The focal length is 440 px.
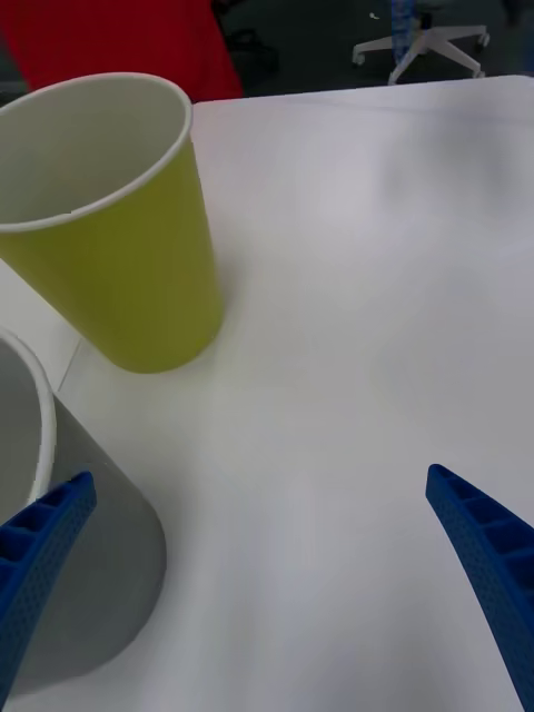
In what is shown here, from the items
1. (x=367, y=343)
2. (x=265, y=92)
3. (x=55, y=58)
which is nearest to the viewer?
(x=367, y=343)

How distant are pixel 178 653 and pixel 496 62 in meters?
2.84

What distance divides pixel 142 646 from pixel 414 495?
0.26m

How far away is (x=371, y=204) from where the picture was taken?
585 millimetres

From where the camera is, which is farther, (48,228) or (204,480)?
(204,480)

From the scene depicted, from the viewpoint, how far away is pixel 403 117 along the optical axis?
0.68 metres

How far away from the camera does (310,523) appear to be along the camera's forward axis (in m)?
0.38

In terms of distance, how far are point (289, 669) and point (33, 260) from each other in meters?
0.35

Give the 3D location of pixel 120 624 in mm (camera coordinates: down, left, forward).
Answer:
(190, 103, 308)

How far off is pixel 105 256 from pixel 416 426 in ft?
1.01

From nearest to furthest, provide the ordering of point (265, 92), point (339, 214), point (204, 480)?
point (204, 480) → point (339, 214) → point (265, 92)

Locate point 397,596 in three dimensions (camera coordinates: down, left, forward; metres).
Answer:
(0.186, -0.103, 0.339)

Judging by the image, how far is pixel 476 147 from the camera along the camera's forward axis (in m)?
0.62

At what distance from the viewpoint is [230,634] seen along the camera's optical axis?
342 millimetres

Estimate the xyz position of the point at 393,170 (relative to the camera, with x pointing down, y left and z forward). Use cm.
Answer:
(-26.6, -18.1, 61.7)

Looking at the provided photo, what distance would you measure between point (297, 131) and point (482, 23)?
2.57 metres

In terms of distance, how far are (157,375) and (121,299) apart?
0.448ft

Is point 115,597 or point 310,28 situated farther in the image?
point 310,28

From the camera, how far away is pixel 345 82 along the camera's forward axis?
89.37 inches

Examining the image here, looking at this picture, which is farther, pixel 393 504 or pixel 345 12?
pixel 345 12

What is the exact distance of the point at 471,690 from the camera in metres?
0.30

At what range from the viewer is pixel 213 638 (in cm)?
34.3

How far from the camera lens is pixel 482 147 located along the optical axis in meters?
0.62
